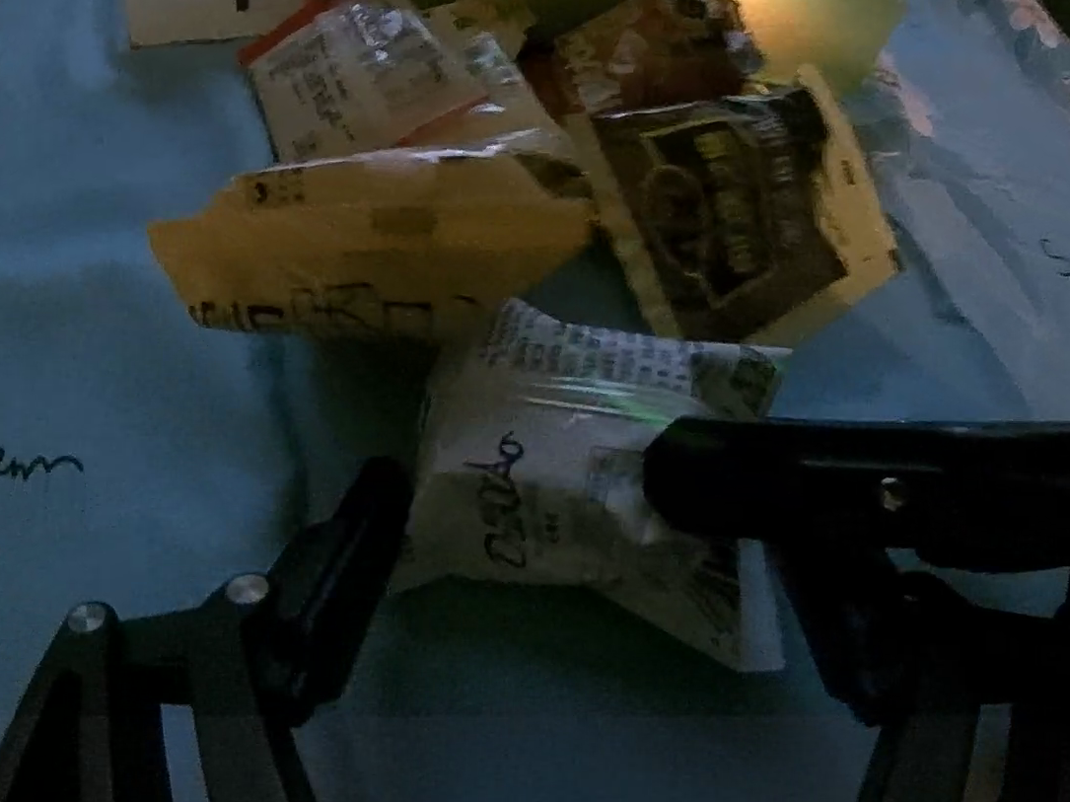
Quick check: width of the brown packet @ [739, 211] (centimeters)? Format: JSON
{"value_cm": 8.1}
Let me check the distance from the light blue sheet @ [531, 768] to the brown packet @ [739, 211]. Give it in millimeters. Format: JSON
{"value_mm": 157}
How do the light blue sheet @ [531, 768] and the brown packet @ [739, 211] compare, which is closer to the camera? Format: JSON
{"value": "light blue sheet"}
